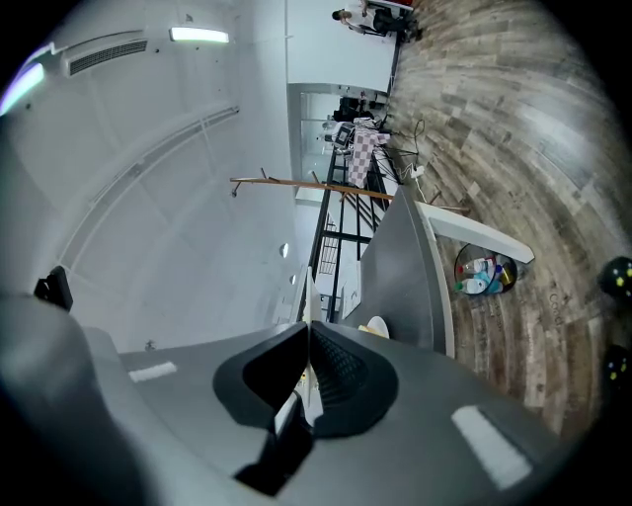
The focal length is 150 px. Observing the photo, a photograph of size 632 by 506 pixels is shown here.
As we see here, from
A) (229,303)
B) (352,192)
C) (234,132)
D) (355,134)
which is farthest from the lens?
(229,303)

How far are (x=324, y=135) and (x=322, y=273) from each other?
229.41 inches

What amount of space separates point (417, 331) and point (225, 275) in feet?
14.191

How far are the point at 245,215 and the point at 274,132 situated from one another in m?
2.416

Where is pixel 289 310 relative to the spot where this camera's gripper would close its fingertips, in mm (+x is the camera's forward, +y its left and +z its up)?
(6472, 1027, -2711)

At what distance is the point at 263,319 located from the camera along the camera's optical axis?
5.430 meters

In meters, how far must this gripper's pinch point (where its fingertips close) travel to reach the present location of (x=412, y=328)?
0.200

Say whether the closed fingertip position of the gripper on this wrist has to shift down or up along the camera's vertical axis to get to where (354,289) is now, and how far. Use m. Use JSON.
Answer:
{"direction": "down", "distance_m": 0.105}

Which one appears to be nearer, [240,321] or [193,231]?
[193,231]

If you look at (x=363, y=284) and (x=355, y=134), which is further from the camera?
(x=355, y=134)

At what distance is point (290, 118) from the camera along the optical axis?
286.6 cm

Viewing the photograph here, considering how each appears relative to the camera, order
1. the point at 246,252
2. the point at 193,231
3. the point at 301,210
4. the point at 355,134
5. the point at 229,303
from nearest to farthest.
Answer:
the point at 355,134
the point at 193,231
the point at 229,303
the point at 246,252
the point at 301,210

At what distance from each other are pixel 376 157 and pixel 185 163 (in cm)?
345.1

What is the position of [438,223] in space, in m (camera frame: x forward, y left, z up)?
(0.304, -0.315, 0.067)

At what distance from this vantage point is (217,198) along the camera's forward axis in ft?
10.108

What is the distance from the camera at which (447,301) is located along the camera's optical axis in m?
0.194

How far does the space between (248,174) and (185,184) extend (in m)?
2.103

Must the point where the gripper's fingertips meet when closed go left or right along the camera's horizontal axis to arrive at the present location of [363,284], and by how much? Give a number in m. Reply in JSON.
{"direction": "right", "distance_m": 0.194}

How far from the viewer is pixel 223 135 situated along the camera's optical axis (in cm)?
266.0

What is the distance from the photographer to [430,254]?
0.212 metres

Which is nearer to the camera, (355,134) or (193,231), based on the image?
(355,134)

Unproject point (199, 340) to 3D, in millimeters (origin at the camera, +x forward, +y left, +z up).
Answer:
(2667, 2593, -2072)

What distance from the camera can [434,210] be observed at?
311 millimetres

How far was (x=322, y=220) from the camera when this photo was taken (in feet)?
4.766

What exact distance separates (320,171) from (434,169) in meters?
4.231

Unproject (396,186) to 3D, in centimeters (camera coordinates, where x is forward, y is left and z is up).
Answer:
(176.2, -112.9, 86.6)

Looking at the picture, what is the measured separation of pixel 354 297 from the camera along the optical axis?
57.7cm
